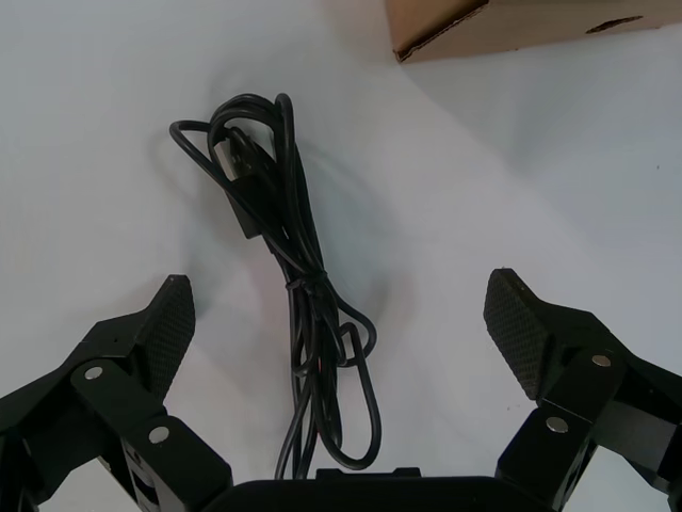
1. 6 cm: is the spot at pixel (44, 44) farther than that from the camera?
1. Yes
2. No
1
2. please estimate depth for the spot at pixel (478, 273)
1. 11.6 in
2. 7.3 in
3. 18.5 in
2
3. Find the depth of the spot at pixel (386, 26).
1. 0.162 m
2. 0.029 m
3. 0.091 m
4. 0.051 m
1
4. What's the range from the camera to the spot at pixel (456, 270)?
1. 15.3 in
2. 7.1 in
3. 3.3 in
2
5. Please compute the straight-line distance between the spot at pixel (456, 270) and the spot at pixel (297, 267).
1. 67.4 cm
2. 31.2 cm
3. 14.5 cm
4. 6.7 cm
4
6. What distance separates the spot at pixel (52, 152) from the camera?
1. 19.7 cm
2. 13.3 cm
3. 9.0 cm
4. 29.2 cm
2
